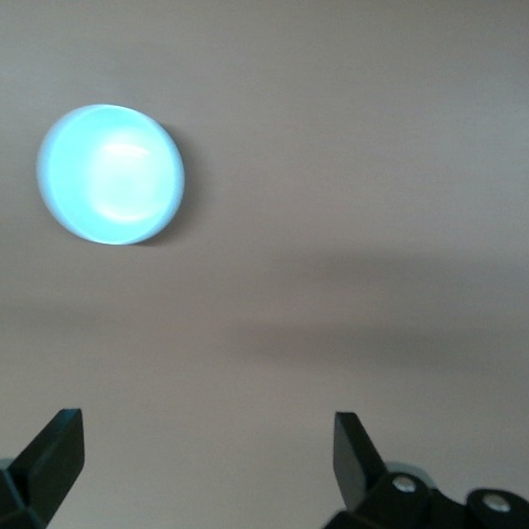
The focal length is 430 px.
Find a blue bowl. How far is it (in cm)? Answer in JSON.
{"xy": [109, 164], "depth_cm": 40.8}
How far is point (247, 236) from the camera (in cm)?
42.5
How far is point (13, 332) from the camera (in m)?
0.453
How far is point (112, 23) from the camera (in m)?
0.386
